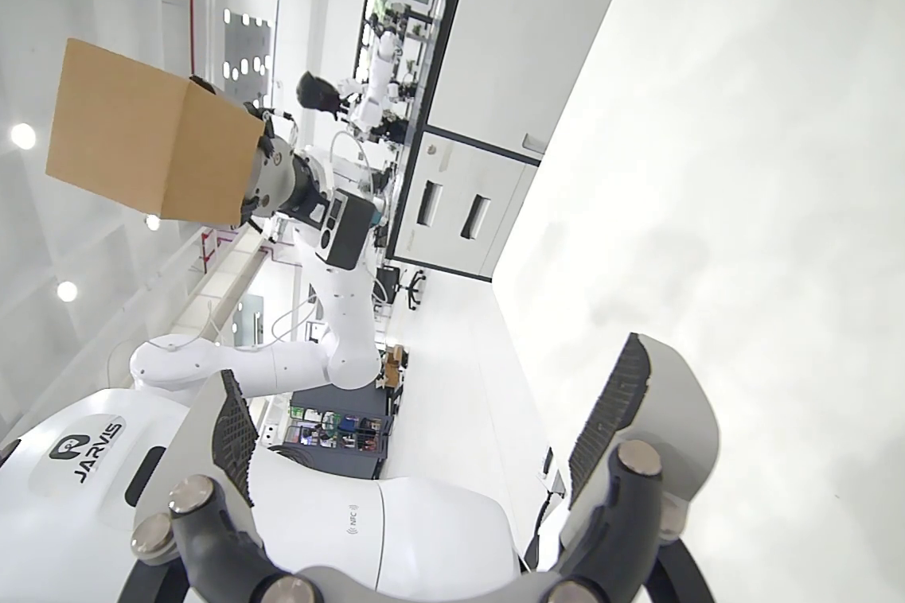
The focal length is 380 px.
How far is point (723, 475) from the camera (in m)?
0.278
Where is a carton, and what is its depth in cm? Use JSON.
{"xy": [144, 143], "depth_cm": 21.6}
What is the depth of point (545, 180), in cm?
65.6
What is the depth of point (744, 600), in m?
0.243
